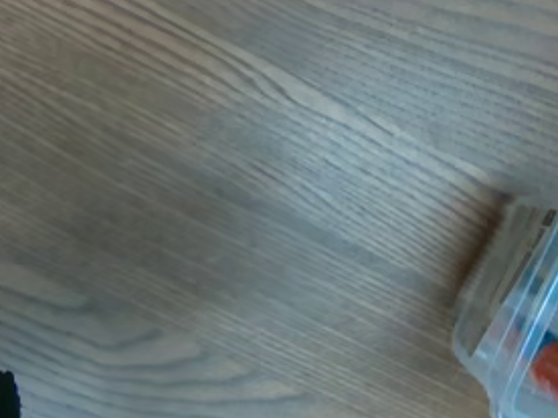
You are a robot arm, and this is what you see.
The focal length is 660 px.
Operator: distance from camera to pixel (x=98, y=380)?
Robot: roughly 37.4 cm
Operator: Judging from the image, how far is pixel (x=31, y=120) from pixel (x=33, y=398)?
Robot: roughly 15.1 cm
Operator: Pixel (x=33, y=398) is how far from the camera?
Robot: roughly 37.2 cm
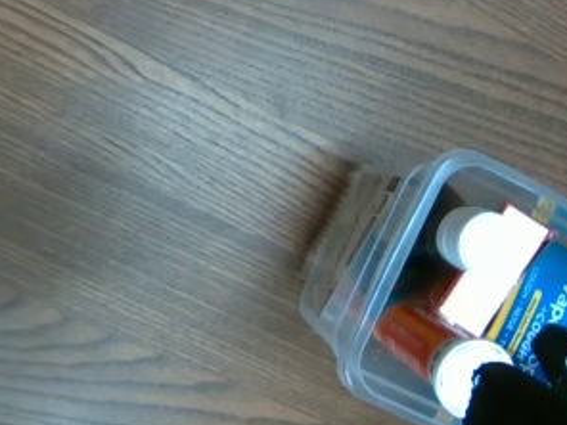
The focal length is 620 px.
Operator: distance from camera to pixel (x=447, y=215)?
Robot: roughly 31.8 cm
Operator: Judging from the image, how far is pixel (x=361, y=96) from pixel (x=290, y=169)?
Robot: roughly 6.4 cm
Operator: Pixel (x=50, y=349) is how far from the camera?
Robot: roughly 35.7 cm
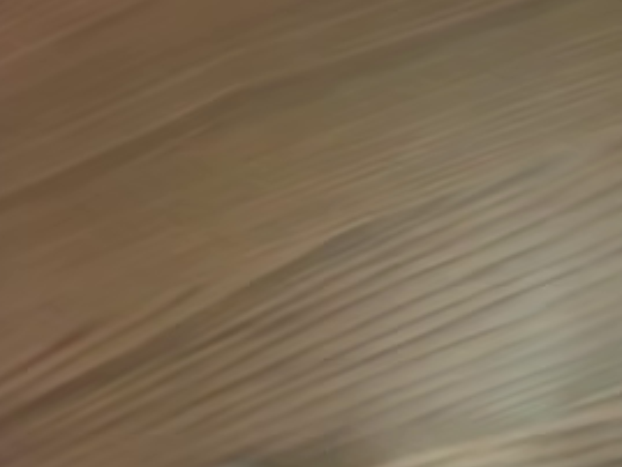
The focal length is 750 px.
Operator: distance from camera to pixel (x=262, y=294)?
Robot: roughly 40.9 cm
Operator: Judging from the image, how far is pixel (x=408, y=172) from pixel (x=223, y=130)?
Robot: roughly 11.1 cm
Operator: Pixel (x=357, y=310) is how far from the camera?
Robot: roughly 38.7 cm
